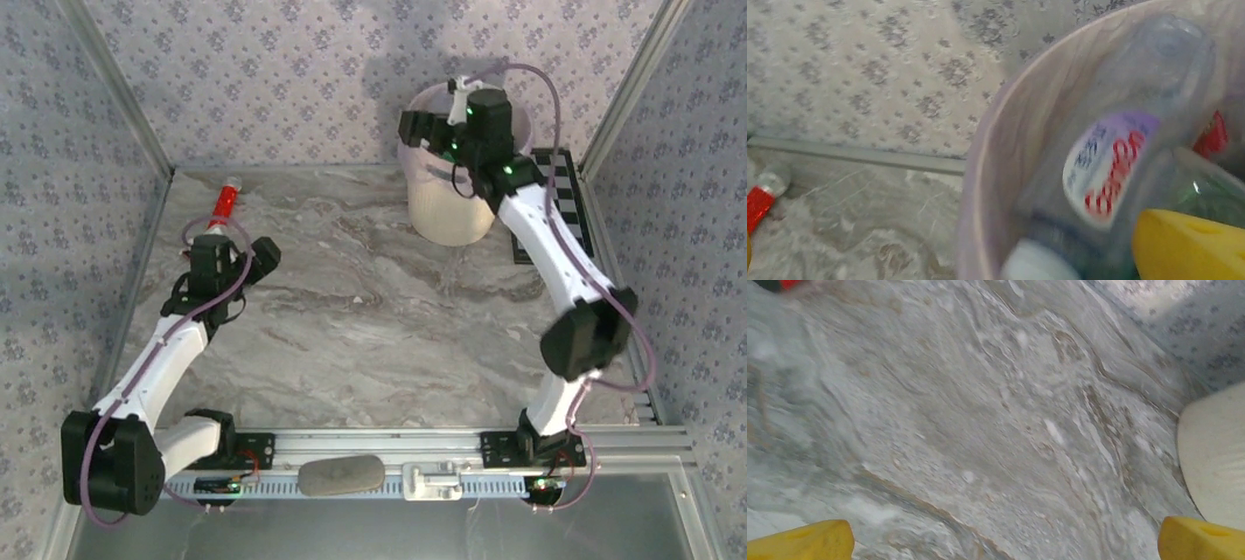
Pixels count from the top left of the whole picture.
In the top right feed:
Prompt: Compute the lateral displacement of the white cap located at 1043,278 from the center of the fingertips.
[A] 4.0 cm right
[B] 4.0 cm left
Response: A

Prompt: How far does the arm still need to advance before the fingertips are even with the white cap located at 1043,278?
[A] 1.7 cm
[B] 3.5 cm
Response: B

